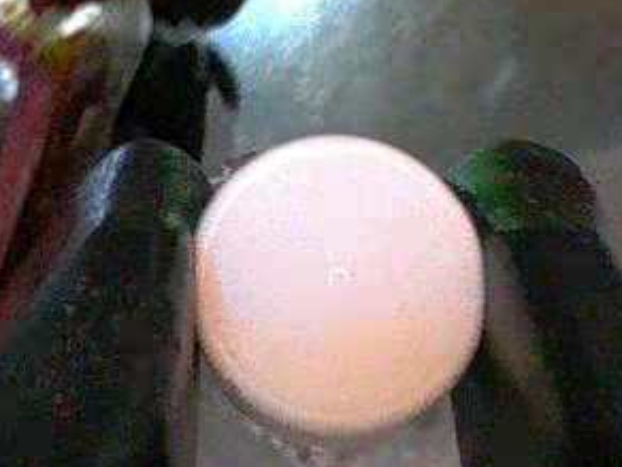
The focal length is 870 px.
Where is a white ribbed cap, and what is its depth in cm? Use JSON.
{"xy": [337, 250], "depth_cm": 8.3}
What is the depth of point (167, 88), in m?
0.36
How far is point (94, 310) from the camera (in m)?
0.07
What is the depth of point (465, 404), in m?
0.09
